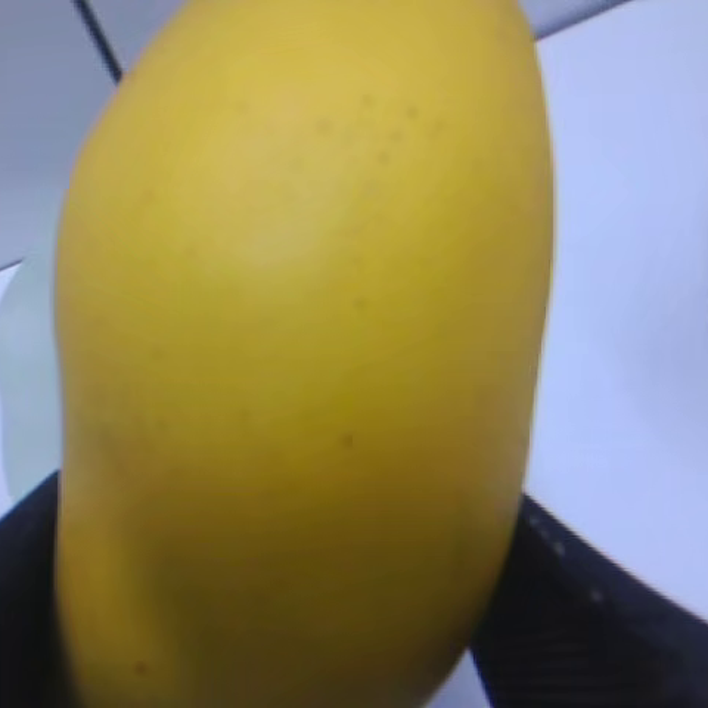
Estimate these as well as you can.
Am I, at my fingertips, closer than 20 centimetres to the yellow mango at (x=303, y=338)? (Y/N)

Y

